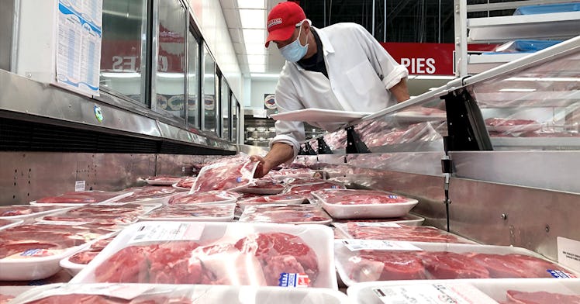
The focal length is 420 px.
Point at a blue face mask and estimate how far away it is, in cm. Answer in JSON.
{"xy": [295, 49], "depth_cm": 182.7}
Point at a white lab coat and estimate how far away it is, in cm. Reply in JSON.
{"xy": [343, 81], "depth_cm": 192.1}
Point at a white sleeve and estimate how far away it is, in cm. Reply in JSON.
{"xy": [287, 105], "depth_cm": 200.3}
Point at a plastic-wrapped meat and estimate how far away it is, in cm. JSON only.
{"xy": [398, 233], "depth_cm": 87.0}
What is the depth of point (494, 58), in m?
1.746
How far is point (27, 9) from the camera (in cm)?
105.2
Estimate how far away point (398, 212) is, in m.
1.001
